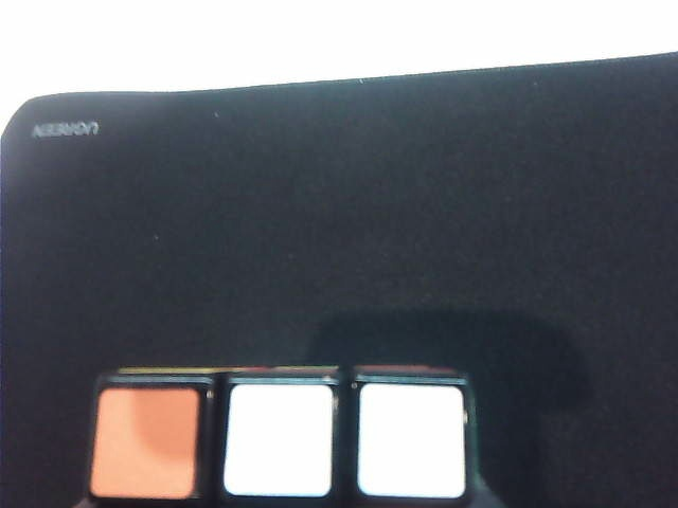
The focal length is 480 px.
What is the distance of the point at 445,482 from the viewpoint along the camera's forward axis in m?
0.084

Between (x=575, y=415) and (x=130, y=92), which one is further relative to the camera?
(x=130, y=92)

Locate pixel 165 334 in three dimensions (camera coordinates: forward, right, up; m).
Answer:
(0.176, -0.065, -0.030)

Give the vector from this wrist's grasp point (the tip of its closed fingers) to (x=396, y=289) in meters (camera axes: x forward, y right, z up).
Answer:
(0.068, 0.027, 0.025)

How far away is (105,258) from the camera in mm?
196

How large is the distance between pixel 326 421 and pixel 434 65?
165mm

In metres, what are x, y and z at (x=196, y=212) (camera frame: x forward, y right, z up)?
(0.196, -0.060, 0.016)

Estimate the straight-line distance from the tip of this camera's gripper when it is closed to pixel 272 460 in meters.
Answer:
0.011

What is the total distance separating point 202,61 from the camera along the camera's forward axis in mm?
236

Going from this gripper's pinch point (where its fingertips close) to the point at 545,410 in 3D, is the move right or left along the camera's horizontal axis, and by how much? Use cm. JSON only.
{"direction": "right", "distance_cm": 6.7}

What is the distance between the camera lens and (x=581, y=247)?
157 millimetres

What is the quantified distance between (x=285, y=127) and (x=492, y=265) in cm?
10.3

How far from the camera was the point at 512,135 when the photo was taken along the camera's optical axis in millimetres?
179

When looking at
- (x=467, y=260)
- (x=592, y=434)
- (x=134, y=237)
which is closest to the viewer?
(x=592, y=434)

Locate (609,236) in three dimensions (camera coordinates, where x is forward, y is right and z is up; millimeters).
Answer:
(156, 85, 5)

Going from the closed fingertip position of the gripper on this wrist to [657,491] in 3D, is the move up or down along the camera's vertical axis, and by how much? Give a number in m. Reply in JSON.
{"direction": "down", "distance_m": 0.026}

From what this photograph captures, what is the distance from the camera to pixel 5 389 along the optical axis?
18.1 centimetres

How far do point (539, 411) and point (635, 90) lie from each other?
0.121m

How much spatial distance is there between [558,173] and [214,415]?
0.140m

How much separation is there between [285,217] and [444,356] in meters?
0.079

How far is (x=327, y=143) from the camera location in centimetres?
19.6

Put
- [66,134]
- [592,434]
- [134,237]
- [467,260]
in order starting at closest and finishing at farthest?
1. [592,434]
2. [467,260]
3. [134,237]
4. [66,134]

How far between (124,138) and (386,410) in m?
0.190

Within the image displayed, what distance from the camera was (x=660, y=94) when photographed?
0.173m

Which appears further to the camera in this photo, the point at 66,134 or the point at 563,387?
the point at 66,134

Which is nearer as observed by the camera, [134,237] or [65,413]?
[65,413]

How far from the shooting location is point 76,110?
237mm
